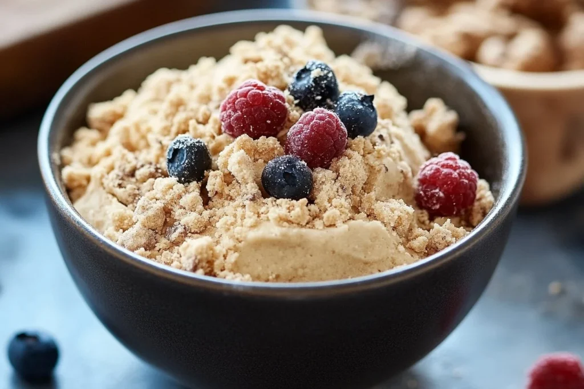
Question: Estimate the distance that separates the blueberry at (314, 86) and the loose blueberry on table at (33, 355). I need it in millimeters.
Answer: 117

Question: does the camera sit more than 400 mm from the blueberry at (314, 86)
(Y/N)
Answer: N.

Question: camera to the loose blueberry on table at (33, 355) distance pls
I need it in millimeters.
Answer: 314

Question: Find the depth of the raspberry at (253, 110). I need it in millimeters.
Answer: 284

